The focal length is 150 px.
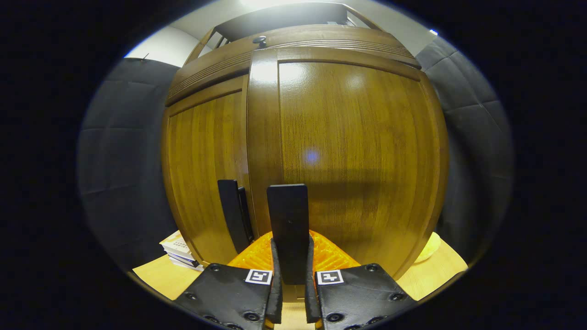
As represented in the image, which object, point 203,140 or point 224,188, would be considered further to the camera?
point 203,140

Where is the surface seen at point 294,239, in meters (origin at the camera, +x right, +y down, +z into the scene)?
(0.000, 0.070, 0.114)

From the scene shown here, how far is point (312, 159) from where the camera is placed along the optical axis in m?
0.16

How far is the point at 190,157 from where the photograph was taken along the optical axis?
0.22 meters

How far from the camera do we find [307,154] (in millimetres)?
158

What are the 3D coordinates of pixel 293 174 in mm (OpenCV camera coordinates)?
(-1, 8, 159)

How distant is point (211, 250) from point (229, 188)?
0.24 meters

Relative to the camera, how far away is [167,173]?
0.777 ft

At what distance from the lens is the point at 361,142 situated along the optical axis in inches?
5.98

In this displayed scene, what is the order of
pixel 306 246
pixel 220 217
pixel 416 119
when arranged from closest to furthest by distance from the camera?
pixel 306 246
pixel 416 119
pixel 220 217

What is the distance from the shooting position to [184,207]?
0.24 m

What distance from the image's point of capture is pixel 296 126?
156mm

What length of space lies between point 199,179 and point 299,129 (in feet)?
0.65

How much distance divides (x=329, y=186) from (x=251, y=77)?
0.18 m

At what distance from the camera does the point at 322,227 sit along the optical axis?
167 millimetres

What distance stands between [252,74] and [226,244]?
1.087 ft

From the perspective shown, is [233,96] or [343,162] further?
[233,96]

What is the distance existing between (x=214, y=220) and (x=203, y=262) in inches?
9.75

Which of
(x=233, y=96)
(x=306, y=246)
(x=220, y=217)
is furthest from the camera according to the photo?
(x=220, y=217)

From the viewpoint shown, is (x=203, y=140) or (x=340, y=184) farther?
(x=203, y=140)

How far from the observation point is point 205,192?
22.3 cm

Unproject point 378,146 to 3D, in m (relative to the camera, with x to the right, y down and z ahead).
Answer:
(0.097, -0.029, 0.150)

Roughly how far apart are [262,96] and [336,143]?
0.10 metres
